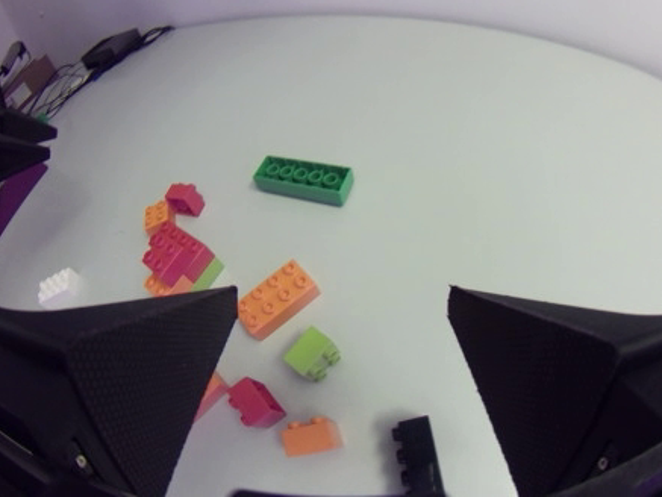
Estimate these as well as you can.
1. Say how far the orange brick near [285, 293] is from the green brick near [302, 179]. Report lengths in cm. Just the number.
11.5
2. Tell me the width of the orange brick near [285, 293] in the real world. Report lengths in cm. Just the number.
3.5
3. Give me the depth of the green brick near [302, 179]. Report lengths in cm. Just the number.
32.4
